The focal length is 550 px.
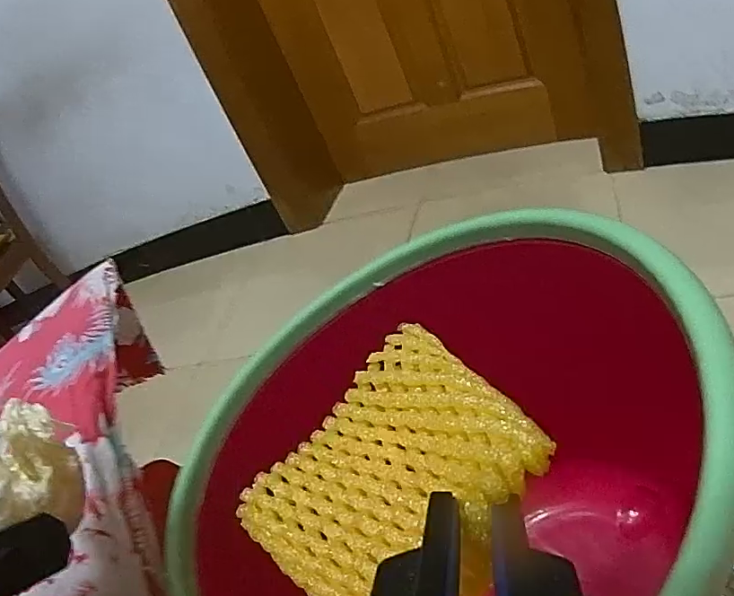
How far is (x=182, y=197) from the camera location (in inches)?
64.68

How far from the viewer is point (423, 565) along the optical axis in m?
0.09

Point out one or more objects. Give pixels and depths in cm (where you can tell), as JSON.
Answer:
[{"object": "paper ball", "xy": [16, 460], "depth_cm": 15.4}, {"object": "yellow foam net sleeve", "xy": [388, 465]}]

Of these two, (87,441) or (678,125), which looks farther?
(678,125)

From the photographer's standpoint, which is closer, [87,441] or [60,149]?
[87,441]

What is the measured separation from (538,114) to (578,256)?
130.7 cm

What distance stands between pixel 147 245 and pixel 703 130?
1692mm

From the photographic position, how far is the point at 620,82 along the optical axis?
1065mm

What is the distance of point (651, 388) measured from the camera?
0.24 metres

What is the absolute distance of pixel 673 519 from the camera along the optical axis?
12.22 inches

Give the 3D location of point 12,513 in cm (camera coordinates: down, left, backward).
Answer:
(6.3, 12.1, -14.4)

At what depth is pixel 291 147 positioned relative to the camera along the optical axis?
59.15 inches

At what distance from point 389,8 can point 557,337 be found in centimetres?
129.0

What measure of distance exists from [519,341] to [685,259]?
31.98 inches

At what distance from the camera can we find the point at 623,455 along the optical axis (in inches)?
13.22

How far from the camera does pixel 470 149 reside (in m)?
1.51

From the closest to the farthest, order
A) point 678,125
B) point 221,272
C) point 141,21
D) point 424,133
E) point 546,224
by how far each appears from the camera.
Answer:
point 546,224 < point 678,125 < point 141,21 < point 424,133 < point 221,272

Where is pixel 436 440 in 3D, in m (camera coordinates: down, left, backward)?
(0.037, -0.018, -0.139)
